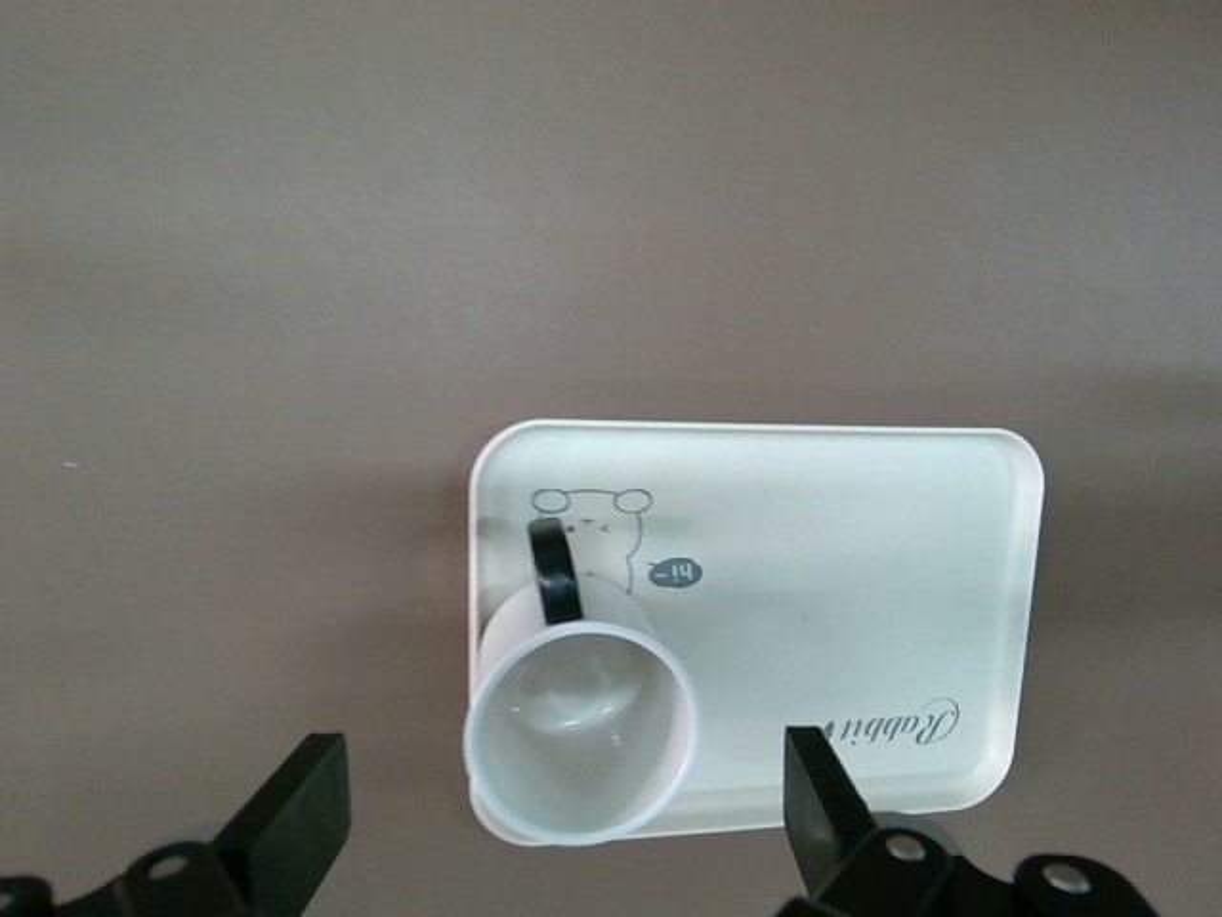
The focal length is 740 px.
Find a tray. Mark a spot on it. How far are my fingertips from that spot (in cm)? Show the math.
Where the fingertips would meet: pixel (570, 746), depth: about 16.4 cm
Tray: pixel (833, 577), depth: about 39.8 cm
Forward = object depth - fingertip depth = 39.8 - 16.4 = 23.4 cm
Right of the fingertips: about 12.7 cm
Down from the fingertips: about -0.2 cm
Distance = sqrt(forward^2 + right^2 + down^2) = sqrt(23.4^2 + 12.7^2 + (-0.2)^2) = 26.6 cm
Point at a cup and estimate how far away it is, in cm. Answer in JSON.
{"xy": [583, 725], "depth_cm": 36.6}
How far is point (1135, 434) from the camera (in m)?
0.420
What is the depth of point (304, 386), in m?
0.339
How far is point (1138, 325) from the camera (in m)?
0.410
